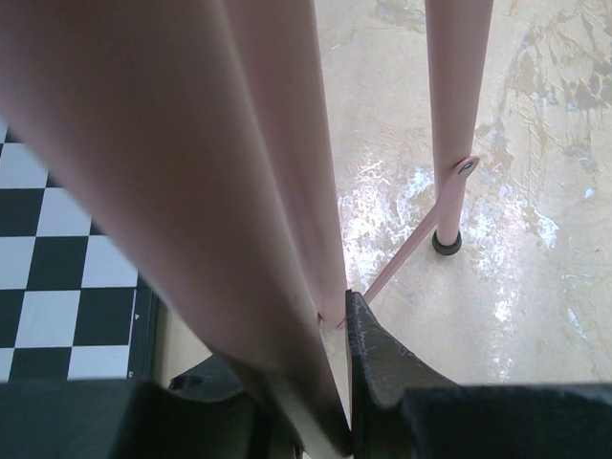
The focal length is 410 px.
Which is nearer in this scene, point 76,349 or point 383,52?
point 76,349

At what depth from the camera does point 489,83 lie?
32.7 centimetres

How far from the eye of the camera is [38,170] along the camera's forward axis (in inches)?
12.21

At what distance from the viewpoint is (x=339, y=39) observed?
1.145 feet

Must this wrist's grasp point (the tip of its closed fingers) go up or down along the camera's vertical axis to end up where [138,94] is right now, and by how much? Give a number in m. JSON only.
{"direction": "up", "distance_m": 0.036}

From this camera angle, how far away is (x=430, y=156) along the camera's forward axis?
0.313 metres

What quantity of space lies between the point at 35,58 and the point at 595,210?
1.155 feet

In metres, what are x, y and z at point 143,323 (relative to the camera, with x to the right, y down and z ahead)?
(-0.103, 0.061, 0.275)

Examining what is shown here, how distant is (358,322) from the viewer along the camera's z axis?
0.107m

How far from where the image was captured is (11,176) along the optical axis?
0.310 m

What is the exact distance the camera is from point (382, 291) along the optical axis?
287mm

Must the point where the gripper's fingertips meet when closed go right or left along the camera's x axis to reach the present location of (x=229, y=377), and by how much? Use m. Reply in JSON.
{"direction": "left", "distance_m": 0.022}

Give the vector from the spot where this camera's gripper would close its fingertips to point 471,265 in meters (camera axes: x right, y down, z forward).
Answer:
(0.112, 0.000, 0.138)

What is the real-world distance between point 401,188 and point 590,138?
6.35 inches

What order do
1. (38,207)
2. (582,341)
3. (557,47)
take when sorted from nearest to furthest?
(582,341)
(38,207)
(557,47)

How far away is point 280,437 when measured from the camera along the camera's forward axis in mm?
78

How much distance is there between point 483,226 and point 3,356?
1.087 ft

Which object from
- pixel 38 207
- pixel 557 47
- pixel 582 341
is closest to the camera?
pixel 582 341

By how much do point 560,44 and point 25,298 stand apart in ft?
1.487

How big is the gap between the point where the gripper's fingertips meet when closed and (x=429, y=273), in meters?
0.162

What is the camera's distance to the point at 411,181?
1.011 feet

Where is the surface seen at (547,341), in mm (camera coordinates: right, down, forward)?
(167, 78, 267)

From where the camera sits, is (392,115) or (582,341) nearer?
(582,341)

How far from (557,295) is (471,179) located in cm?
10.5

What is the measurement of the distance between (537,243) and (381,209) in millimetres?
119

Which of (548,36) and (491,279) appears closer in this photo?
(491,279)

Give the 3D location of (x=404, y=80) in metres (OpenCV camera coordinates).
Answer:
(0.081, -0.123, 0.333)
